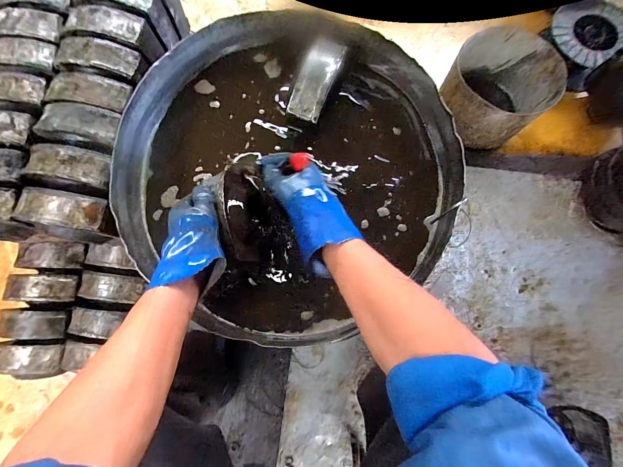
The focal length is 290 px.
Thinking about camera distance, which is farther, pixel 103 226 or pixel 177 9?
pixel 177 9

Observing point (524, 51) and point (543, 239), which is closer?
point (524, 51)

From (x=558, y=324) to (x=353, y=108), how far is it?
2.661 feet

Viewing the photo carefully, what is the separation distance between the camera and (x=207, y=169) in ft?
1.813

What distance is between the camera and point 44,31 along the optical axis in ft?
1.851

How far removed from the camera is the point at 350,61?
0.577m

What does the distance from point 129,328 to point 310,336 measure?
27.5 centimetres

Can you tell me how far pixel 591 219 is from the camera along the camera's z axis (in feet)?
2.870

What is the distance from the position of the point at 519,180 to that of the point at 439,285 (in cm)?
39.0

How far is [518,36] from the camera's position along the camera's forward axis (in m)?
0.775

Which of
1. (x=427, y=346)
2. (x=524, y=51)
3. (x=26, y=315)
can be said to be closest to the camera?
(x=427, y=346)

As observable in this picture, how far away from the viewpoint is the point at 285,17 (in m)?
0.542

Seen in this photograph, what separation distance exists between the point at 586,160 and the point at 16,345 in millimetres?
1539

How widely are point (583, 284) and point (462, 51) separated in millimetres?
751

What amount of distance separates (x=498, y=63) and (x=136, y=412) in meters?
1.138

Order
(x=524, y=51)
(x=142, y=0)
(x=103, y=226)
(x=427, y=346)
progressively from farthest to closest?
(x=524, y=51)
(x=142, y=0)
(x=103, y=226)
(x=427, y=346)

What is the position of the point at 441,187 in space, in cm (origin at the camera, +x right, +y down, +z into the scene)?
(23.8, -8.4, 53.6)

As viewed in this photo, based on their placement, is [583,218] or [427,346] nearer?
[427,346]

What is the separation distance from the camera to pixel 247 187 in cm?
51.7

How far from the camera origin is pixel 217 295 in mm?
506

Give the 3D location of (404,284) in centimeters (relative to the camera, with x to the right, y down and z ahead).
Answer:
(9.7, 5.3, 30.7)

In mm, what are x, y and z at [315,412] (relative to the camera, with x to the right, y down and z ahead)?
(11, 464, 761)

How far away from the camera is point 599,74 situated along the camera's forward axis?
0.821 meters
